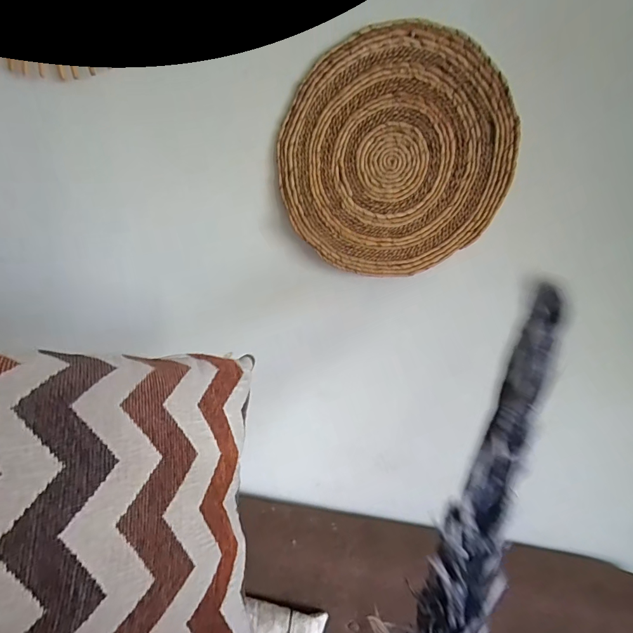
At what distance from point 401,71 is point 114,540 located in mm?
659

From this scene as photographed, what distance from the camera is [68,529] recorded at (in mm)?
256

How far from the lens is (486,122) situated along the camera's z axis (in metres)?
0.585

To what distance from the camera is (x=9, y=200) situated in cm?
74.5

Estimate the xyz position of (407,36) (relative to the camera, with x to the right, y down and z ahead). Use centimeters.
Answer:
(13.2, -40.6, 56.0)

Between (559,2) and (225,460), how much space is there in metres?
0.992

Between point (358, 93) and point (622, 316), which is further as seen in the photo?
point (622, 316)

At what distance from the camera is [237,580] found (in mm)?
360

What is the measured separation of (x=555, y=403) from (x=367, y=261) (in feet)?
2.794

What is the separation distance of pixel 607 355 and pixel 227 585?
3.451 ft

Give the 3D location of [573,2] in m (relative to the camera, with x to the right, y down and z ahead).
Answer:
(0.476, -0.580, 0.715)

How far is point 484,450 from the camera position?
387 millimetres

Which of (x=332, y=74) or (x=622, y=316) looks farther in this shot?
(x=622, y=316)

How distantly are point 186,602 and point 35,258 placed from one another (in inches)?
29.60

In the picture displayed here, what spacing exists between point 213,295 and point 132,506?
58.1 cm

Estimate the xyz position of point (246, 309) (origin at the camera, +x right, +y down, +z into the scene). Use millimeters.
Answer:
(-151, -16, 833)

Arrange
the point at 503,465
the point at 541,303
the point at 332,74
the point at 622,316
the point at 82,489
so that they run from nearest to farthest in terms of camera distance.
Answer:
the point at 82,489
the point at 503,465
the point at 541,303
the point at 332,74
the point at 622,316

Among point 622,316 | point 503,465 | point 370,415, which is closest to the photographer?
point 503,465

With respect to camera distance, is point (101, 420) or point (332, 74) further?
point (332, 74)

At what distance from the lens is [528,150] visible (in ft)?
3.845

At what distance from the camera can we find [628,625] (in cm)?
69.8

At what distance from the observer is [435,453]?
0.725 metres

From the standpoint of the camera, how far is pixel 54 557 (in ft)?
0.812
